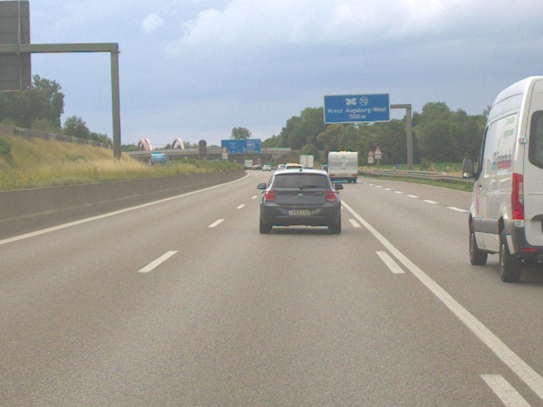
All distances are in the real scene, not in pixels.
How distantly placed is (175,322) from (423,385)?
4932 mm

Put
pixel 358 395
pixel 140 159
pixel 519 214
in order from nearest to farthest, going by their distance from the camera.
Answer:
pixel 358 395 < pixel 519 214 < pixel 140 159

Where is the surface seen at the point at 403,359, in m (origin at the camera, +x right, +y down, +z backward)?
(1.03, 1.20, -13.61)

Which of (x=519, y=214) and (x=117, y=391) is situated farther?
(x=519, y=214)

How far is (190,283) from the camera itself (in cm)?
2198

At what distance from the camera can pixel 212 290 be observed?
20.7m

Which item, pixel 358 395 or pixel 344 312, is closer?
pixel 358 395

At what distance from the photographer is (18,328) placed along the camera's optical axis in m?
16.2

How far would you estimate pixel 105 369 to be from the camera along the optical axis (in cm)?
1297

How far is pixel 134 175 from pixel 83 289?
45138 millimetres

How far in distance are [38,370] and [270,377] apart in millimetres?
1727

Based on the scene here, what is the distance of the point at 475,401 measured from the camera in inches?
440

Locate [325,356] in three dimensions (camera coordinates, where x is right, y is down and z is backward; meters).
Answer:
(0.43, 1.20, -13.84)

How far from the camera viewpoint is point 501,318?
676 inches

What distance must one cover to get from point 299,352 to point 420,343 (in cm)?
124

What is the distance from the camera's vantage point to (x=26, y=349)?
14.4 metres

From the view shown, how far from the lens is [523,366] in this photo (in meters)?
13.1

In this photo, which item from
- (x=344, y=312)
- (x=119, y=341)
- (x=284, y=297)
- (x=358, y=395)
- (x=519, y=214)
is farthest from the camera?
(x=519, y=214)

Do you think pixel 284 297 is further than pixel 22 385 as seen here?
Yes

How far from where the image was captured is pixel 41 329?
16.1 metres

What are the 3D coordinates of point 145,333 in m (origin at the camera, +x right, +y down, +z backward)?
(-1.12, 1.15, -15.63)

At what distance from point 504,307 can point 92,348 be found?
5.66 metres

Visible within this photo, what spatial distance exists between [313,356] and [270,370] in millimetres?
1076
